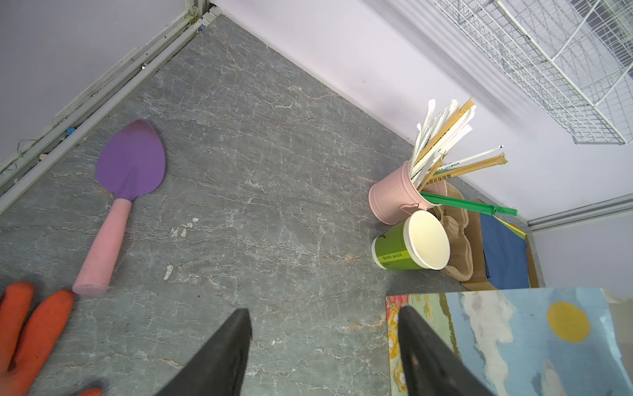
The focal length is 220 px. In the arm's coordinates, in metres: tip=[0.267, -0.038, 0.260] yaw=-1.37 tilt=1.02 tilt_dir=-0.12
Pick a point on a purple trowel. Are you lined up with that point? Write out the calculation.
Purple trowel: pixel (130, 164)
Spot straight below the gripper: (231, 320)
Error right in the image ≈ -0.158 m
Error up in the image ≈ 0.175 m
Image right, in the arm's axes = (cos(yaw), sin(yaw)) = (cos(-1.37), sin(-1.37)) = (0.199, -0.980)
Image up, in the arm's axes = (-sin(yaw), cos(yaw)) = (0.980, 0.199)
Move = error right × image right + error up × image up = -0.158 × (0.199, -0.980) + 0.175 × (0.980, 0.199) = (0.140, 0.190) m
Goal = tip + move = (0.267, -0.038) + (0.140, 0.190) = (0.407, 0.152) m
Distance to move = √(0.140² + 0.190²) = 0.236 m
Lined up (within 0.02 m)? 0.236 ≥ 0.02, so no
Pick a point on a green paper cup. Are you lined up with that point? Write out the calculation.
Green paper cup: pixel (412, 246)
Spot straight below the gripper: (231, 320)
Error right in the image ≈ 0.225 m
Error up in the image ≈ 0.089 m
Image right, in the arm's axes = (cos(yaw), sin(yaw)) = (cos(-1.37), sin(-1.37)) = (0.199, -0.980)
Image up, in the arm's axes = (-sin(yaw), cos(yaw)) = (0.980, 0.199)
Move = error right × image right + error up × image up = 0.225 × (0.199, -0.980) + 0.089 × (0.980, 0.199) = (0.132, -0.203) m
Goal = tip + move = (0.267, -0.038) + (0.132, -0.203) = (0.399, -0.241) m
Distance to move = √(0.132² + (-0.203)²) = 0.242 m
Lined up (within 0.02 m)? 0.242 ≥ 0.02, so no
